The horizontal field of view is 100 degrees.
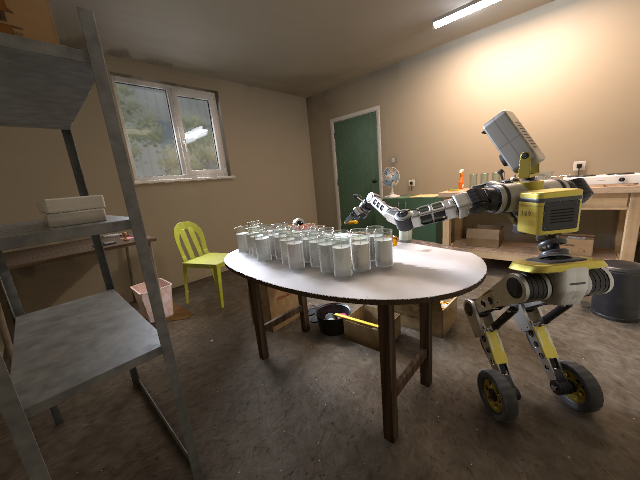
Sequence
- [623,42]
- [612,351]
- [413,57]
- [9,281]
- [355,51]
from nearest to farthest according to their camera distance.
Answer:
1. [9,281]
2. [612,351]
3. [623,42]
4. [355,51]
5. [413,57]

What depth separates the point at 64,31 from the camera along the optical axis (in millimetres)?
2217

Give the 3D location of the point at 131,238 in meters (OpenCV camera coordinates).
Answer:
(-1.657, -0.013, 2.356)

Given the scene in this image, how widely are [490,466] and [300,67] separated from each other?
12.815ft

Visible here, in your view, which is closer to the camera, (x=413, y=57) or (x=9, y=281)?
(x=9, y=281)

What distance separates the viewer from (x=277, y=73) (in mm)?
3459

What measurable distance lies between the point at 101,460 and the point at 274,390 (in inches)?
30.93

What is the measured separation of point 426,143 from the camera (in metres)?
3.436

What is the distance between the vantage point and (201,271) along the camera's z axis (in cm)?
349.7

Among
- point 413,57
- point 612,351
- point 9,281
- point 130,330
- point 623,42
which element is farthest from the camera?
point 413,57

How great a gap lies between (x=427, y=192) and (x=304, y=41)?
7.442 feet

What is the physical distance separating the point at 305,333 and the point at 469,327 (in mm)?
1179

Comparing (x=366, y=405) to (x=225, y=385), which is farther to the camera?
(x=225, y=385)

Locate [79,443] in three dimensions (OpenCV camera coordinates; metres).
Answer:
(-1.143, 0.967, 1.274)

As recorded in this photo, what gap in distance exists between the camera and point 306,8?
2.213 m

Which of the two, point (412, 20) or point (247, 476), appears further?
point (412, 20)

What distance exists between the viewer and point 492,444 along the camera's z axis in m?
1.094

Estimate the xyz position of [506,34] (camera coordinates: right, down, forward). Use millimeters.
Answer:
(1874, -2065, 2694)

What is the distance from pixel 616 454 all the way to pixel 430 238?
238.9 cm

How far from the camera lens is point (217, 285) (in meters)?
2.556

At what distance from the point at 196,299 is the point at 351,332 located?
5.989 feet

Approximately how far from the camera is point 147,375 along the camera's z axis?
5.619ft

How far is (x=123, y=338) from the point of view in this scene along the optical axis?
0.971m
